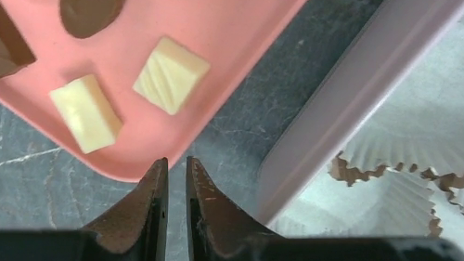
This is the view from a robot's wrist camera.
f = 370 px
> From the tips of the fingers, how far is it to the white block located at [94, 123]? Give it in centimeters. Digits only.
5.3
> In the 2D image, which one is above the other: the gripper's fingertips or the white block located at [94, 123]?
the white block located at [94, 123]
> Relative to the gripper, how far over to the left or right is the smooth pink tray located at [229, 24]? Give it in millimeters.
right: 23
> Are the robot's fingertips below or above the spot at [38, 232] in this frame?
above
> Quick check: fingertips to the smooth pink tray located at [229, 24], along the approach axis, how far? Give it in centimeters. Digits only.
5.1
